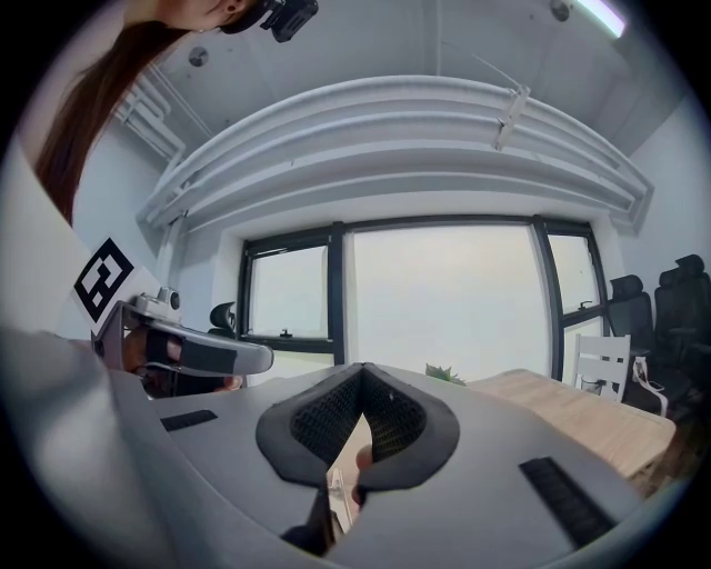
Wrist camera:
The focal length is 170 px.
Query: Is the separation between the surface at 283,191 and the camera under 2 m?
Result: Yep.
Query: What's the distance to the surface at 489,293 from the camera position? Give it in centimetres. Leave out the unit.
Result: 101.0
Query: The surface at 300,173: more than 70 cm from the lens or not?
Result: Yep.
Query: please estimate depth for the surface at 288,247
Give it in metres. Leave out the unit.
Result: 1.302
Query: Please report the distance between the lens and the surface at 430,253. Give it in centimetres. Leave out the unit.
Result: 114.7
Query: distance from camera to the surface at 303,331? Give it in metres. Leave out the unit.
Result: 1.200
